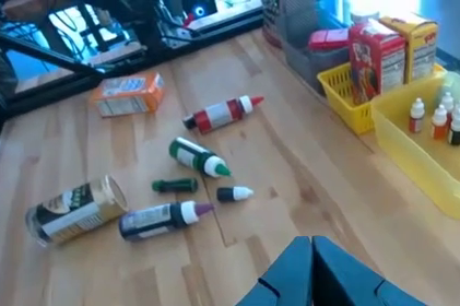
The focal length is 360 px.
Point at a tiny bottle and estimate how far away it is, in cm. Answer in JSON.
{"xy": [439, 120], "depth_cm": 45.7}
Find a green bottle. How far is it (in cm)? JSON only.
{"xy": [191, 154], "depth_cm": 50.8}
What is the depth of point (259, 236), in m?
0.427
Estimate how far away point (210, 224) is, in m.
0.456
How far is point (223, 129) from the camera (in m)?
0.589
